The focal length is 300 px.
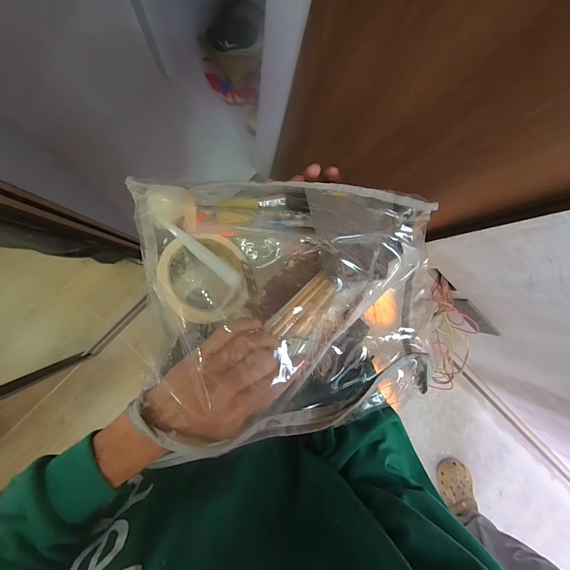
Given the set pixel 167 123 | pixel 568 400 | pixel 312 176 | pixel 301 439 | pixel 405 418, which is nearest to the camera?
pixel 312 176

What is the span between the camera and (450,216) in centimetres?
57.9

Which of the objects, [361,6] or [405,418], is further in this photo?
[405,418]

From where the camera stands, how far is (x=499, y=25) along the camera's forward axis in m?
0.306

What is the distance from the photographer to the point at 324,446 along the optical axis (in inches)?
13.05

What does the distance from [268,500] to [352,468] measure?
9.4 centimetres

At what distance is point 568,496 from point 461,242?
136.5 centimetres

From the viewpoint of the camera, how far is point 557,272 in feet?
1.514

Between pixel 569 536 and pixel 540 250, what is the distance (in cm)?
152.9

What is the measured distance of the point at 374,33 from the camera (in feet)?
1.362

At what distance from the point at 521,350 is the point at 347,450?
63.6 centimetres

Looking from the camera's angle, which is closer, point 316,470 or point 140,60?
point 316,470

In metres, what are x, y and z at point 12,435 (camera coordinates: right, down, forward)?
(-1.119, 0.617, 1.244)

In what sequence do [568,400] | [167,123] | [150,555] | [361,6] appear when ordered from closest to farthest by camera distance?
[150,555] → [361,6] → [568,400] → [167,123]

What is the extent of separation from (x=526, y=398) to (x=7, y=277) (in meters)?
1.945

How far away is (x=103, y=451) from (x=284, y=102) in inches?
29.13

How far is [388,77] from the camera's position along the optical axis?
17.75 inches

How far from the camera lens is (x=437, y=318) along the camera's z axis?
2.411 feet

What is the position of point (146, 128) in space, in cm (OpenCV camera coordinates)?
(-55.6, -62.9, 120.1)

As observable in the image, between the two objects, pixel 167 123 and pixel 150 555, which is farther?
pixel 167 123

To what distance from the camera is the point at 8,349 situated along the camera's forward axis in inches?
49.57

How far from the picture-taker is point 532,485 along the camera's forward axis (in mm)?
1169

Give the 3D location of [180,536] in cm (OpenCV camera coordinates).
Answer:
(-7.9, 19.1, 23.1)
